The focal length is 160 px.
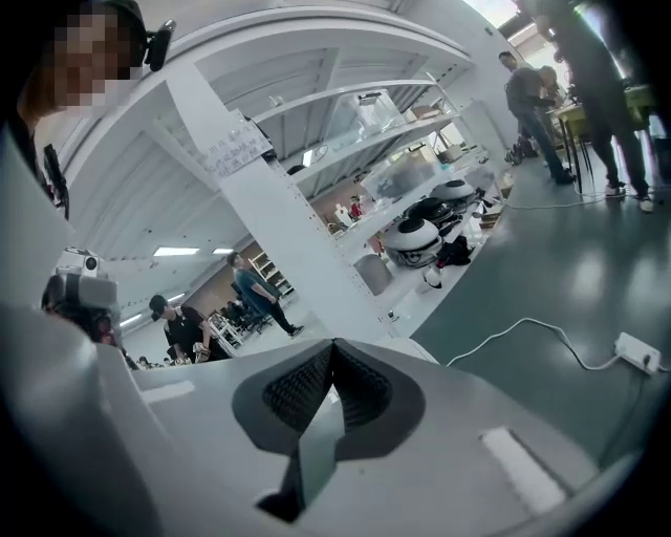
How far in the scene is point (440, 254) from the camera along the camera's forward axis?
2.802ft

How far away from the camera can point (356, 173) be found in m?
1.388

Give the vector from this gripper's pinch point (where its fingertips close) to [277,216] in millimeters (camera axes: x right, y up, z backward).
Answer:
(-230, 243, -488)

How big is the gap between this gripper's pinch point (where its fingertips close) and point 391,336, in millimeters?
798

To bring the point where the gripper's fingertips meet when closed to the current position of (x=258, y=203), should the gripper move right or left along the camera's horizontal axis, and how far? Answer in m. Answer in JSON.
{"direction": "left", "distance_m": 0.304}

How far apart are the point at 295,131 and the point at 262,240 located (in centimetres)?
92.2

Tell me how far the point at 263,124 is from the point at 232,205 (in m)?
0.566

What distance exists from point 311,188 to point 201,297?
521.0cm

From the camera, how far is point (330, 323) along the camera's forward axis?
2.275 ft

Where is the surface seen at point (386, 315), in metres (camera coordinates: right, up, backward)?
(0.263, -0.270, -0.802)

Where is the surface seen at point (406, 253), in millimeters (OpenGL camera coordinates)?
(453, 72, -987)

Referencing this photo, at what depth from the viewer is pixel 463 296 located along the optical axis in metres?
0.839

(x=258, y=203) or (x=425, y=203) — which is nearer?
(x=258, y=203)

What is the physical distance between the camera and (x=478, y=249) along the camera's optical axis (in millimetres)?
1224

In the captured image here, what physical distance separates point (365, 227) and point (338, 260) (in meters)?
0.298

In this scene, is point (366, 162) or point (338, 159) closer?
point (338, 159)

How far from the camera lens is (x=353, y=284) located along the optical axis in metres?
0.700

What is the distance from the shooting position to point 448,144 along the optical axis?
3.363m

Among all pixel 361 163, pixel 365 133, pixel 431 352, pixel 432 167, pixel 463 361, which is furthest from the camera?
pixel 361 163

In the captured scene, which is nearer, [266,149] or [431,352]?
[266,149]

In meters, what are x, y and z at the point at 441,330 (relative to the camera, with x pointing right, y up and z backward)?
(0.586, -0.372, -0.755)

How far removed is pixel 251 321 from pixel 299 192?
485.3 cm

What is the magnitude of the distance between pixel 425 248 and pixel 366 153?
795 millimetres

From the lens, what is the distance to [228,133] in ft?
1.642

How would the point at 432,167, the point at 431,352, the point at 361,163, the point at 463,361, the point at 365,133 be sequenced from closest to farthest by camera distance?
the point at 463,361 < the point at 431,352 < the point at 365,133 < the point at 432,167 < the point at 361,163

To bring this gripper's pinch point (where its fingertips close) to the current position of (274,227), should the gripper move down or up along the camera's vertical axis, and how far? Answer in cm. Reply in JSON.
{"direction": "up", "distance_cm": 20.0}

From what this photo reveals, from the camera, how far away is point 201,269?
147.98 inches
